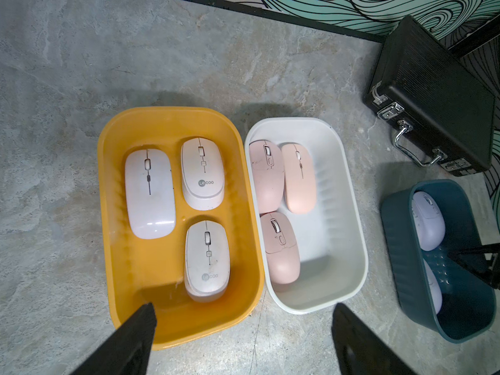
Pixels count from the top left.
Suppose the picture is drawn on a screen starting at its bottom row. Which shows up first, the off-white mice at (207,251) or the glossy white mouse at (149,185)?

The off-white mice

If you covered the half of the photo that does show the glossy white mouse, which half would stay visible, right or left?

Right

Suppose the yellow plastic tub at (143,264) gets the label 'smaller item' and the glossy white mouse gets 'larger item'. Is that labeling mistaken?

Yes

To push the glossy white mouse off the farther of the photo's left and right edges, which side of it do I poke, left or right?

Left

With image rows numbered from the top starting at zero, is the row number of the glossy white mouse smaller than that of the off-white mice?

Yes

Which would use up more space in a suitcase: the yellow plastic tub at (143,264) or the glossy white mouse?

The yellow plastic tub

